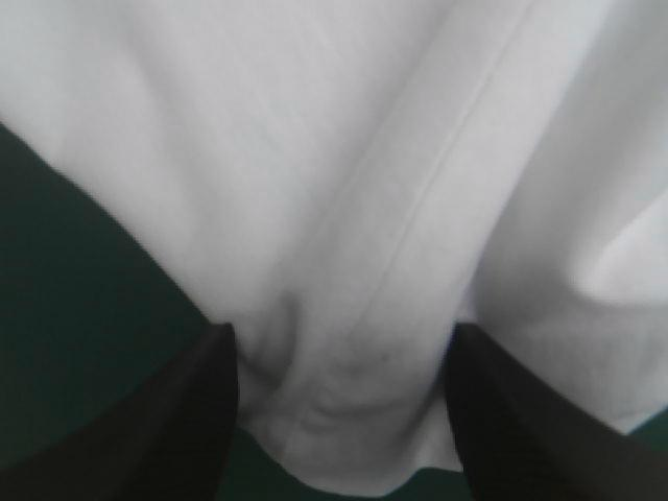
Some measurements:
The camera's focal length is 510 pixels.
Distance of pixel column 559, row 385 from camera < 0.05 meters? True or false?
false
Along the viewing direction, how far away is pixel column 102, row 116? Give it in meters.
about 0.119 meters
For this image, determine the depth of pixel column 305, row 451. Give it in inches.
about 5.0 inches
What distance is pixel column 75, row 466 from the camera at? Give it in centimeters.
about 6.7 centimeters
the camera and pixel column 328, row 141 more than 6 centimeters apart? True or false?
true
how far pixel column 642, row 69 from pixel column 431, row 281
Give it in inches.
about 2.1 inches
